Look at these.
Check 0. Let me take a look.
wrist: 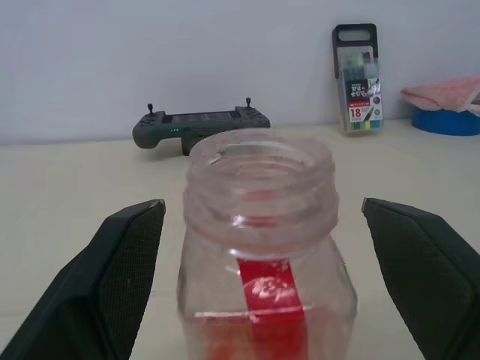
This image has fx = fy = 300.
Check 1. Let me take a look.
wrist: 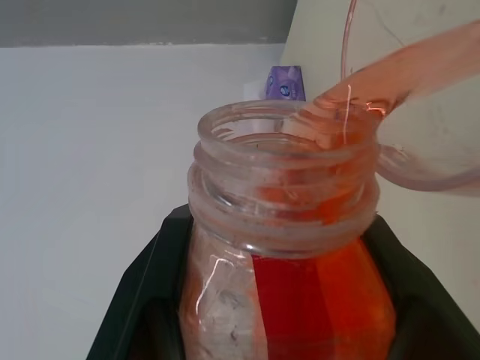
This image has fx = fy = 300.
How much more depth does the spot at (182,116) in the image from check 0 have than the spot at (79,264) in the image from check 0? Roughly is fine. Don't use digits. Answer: Forty-two centimetres
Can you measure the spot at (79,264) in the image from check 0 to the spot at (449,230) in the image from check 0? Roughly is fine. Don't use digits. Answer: Nine centimetres
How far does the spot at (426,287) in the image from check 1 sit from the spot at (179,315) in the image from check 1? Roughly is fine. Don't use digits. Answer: Five centimetres
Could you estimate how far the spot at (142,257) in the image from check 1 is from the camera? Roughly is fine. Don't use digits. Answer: Seven centimetres
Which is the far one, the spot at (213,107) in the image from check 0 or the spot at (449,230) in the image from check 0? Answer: The spot at (213,107) in the image from check 0
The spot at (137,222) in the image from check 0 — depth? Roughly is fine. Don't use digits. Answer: Eight centimetres
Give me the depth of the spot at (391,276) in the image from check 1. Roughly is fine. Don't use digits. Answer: Six centimetres
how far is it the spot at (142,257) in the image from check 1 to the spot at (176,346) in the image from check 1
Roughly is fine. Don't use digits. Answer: Two centimetres
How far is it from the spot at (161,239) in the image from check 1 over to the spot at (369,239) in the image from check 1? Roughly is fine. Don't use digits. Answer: Five centimetres
